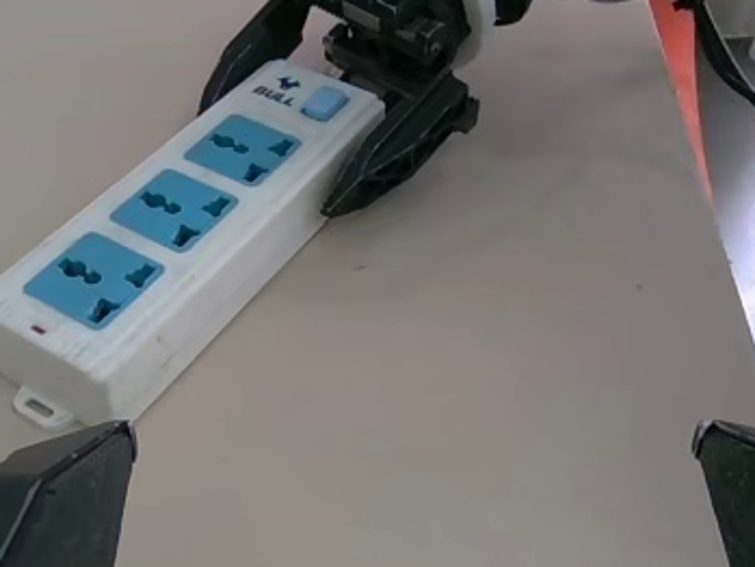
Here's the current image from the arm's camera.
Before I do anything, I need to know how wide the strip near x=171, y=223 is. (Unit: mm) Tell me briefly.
The true width of the strip near x=171, y=223 is 65 millimetres.
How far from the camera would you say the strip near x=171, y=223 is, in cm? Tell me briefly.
The distance from the camera to the strip near x=171, y=223 is 29 centimetres.
